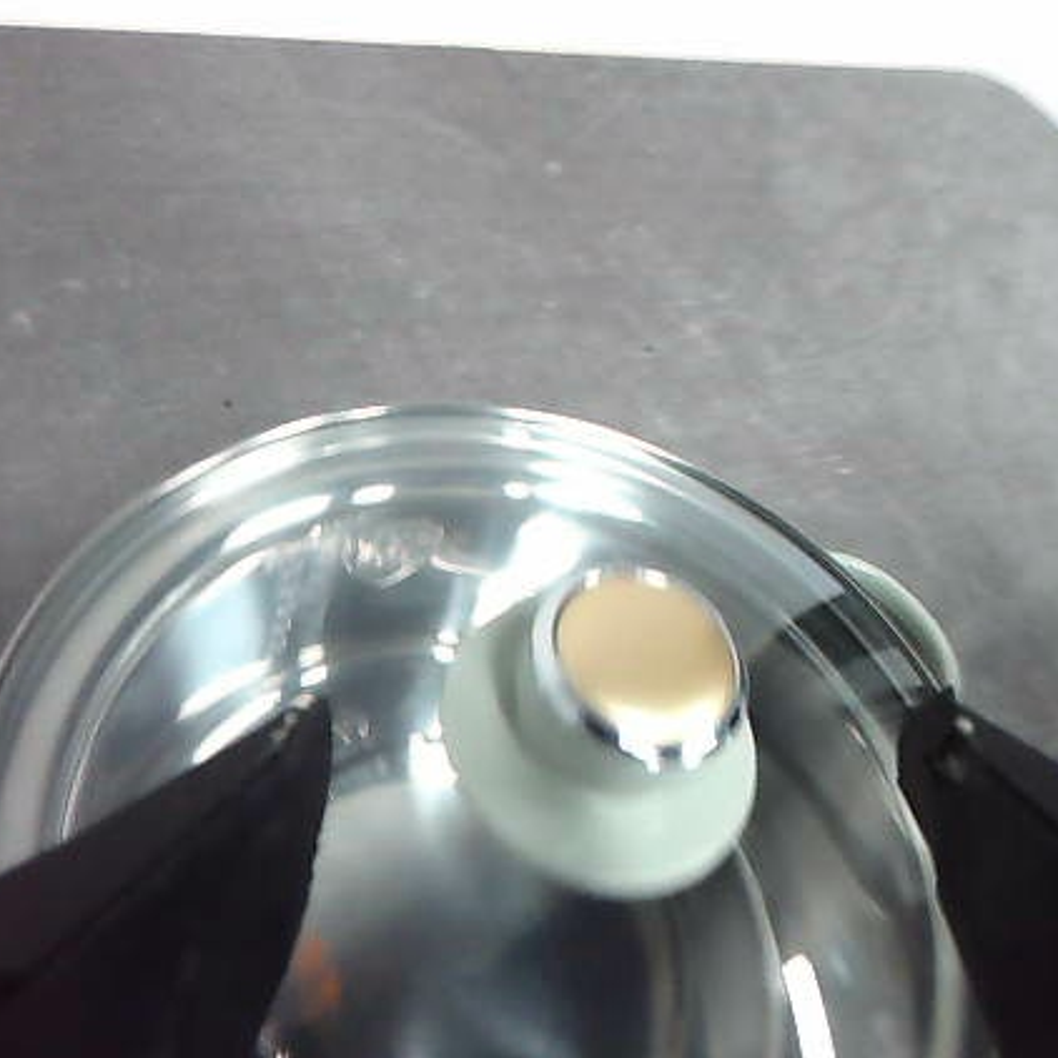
<question>Which is nearer to the camera, would you say: the lid or the green knob? Tell me briefly.</question>
<answer>The green knob, I think.</answer>
<question>Give me the direct distance from the lid at (302, 675) to the green knob at (615, 713). A rough figure will do. Tell me briefly.</question>
<answer>Just about 125 millimeters.</answer>
<question>Does the green knob fit in 47 millimeters of space side to side? (Y/N)</question>
<answer>N</answer>
